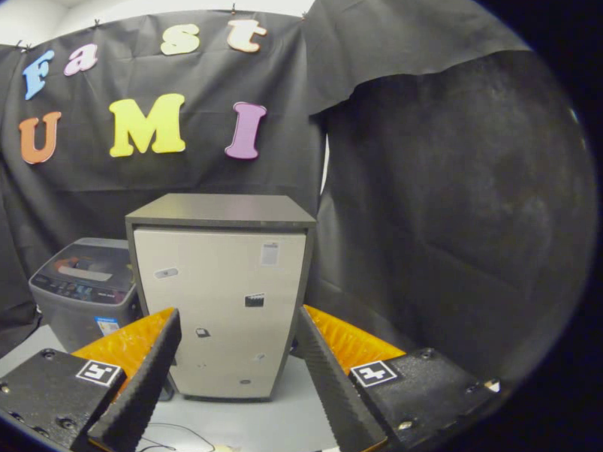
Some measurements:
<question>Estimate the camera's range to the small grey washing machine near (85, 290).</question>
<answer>About 43.1 centimeters</answer>
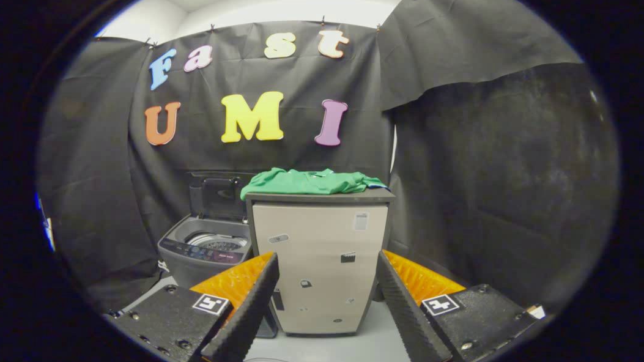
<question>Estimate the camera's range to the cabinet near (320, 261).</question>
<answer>About 53.6 centimeters</answer>
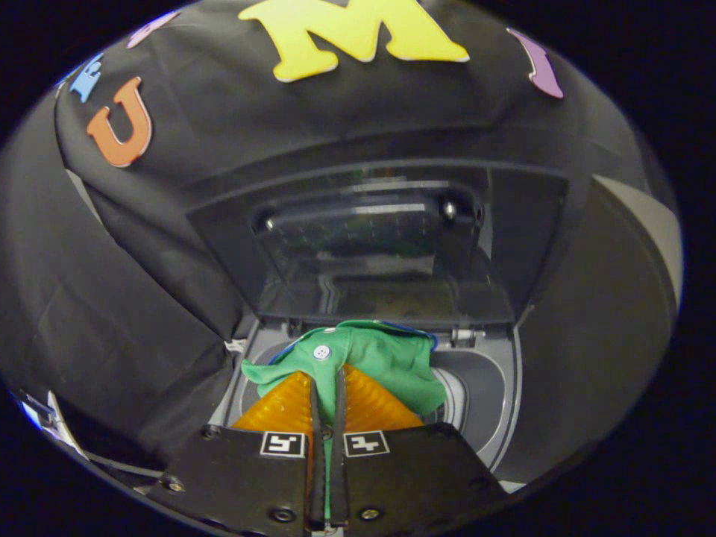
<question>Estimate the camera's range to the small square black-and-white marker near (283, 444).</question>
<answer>About 5.6 centimeters</answer>
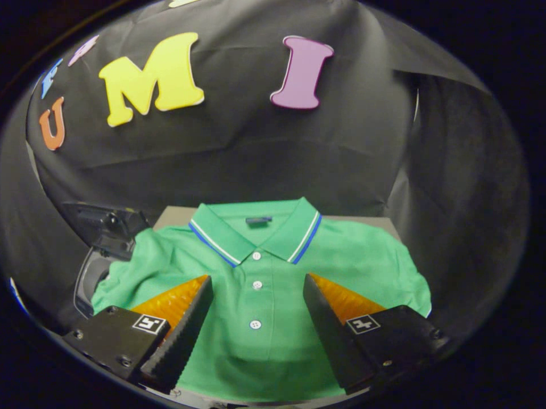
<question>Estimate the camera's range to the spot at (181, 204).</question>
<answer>About 68.0 centimeters</answer>
